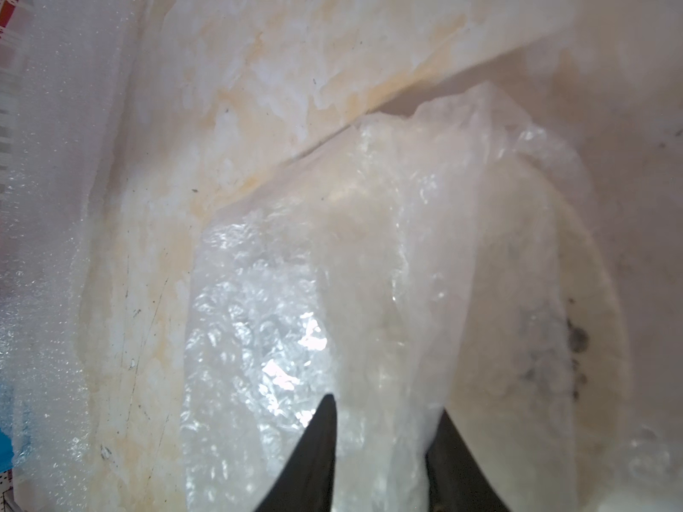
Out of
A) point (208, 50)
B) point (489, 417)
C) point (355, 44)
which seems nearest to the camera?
point (489, 417)

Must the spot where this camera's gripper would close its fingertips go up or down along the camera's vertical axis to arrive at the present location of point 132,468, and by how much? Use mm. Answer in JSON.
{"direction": "down", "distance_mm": 126}

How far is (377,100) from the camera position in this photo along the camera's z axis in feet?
0.422

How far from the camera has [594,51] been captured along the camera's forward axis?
0.084m

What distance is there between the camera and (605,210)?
0.084 m

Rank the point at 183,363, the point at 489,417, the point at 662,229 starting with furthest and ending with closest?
1. the point at 183,363
2. the point at 489,417
3. the point at 662,229

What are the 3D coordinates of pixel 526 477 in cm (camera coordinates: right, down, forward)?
(6.5, 7.3, 9.5)

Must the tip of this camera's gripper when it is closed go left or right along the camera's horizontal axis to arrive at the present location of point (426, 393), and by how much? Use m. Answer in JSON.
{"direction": "right", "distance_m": 0.023}

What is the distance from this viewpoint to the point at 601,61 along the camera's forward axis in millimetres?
83

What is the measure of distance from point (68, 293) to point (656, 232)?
19.07 inches

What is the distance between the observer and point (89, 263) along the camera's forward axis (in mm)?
319

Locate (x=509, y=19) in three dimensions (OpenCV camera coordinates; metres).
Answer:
(0.062, -0.081, 0.098)

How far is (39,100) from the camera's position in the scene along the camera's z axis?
1.323 feet

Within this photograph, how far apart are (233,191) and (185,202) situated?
0.054 metres

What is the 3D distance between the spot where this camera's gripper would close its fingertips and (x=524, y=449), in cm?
5.6

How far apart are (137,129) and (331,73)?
0.659 ft

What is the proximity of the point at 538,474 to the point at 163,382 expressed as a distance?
0.256m

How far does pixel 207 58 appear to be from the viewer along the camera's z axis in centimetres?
20.1

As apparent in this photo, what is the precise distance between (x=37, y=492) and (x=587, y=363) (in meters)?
0.657

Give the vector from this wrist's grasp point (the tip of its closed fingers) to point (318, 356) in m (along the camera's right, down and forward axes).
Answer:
(-0.021, -0.006, 0.040)

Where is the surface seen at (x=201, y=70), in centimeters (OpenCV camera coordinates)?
(-9.4, -11.8, 20.5)

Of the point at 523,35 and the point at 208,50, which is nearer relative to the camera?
the point at 523,35

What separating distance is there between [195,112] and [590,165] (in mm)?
230

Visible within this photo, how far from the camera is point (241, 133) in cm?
18.3

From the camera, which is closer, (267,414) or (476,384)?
(476,384)

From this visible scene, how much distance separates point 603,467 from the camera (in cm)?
8.5

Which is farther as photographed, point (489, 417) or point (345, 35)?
point (345, 35)
